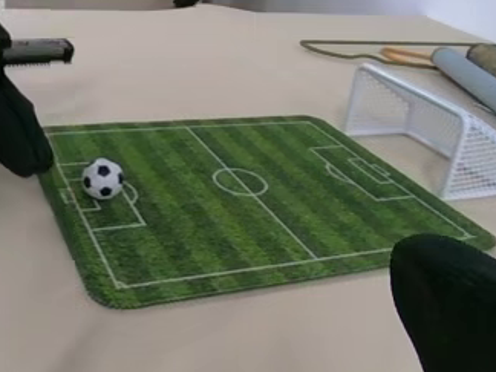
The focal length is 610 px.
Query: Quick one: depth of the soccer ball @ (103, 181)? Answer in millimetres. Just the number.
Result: 319
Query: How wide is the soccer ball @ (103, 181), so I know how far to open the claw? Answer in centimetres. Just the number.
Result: 2.1
